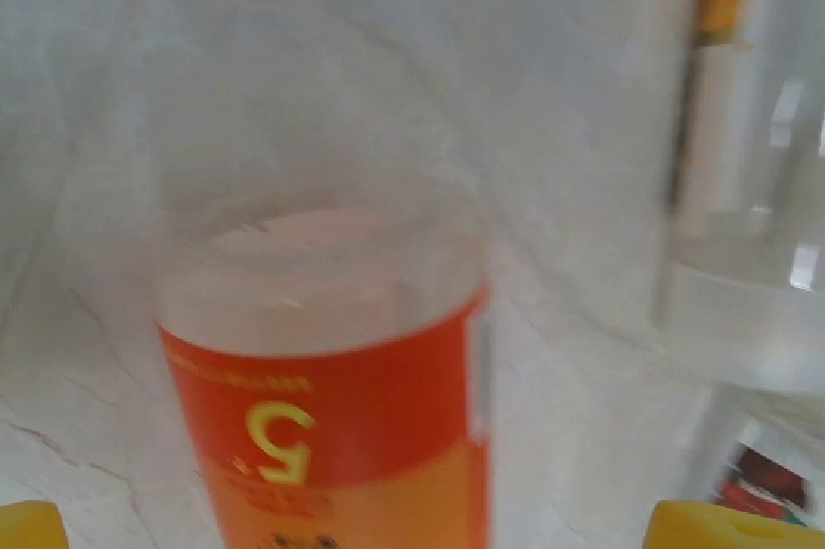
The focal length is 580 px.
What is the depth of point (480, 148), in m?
0.152
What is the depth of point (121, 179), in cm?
11.4
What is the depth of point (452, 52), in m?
0.140
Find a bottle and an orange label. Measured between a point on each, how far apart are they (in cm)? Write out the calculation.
Bottle: pixel (323, 300), depth ≈ 8.3 cm
Orange label: pixel (344, 462), depth ≈ 8.5 cm
Offset in the image plane ≈ 2.4 cm
Depth offset = 8.5 - 8.3 = 0.2 cm
Distance = sqrt(offset in the image plane^2 + depth offset^2) = sqrt(2.4^2 + 0.2^2) = 2.4 cm
